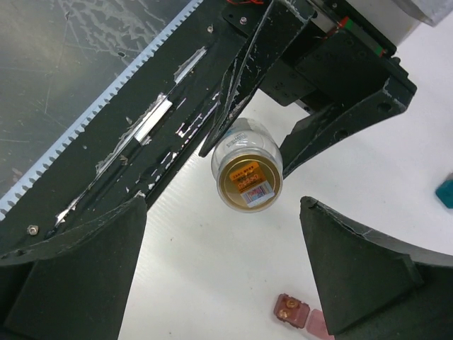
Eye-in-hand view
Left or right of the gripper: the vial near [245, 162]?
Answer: Right
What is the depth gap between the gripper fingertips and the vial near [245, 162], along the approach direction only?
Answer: 22 mm
